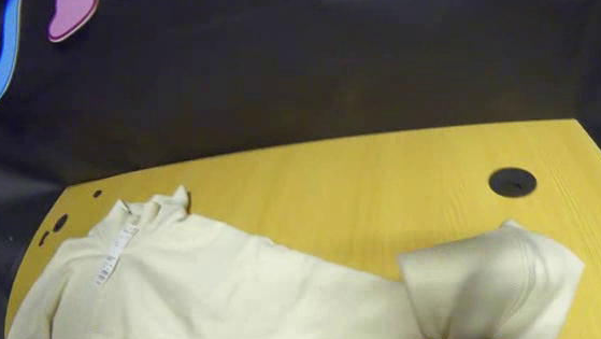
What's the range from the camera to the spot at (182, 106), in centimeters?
50.1 cm.
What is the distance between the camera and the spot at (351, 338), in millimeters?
242 mm.
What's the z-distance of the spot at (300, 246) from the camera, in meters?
0.350 m.
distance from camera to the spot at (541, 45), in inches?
12.6 in.
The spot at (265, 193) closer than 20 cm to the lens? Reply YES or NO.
NO.
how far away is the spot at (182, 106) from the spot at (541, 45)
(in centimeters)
49.8 cm.
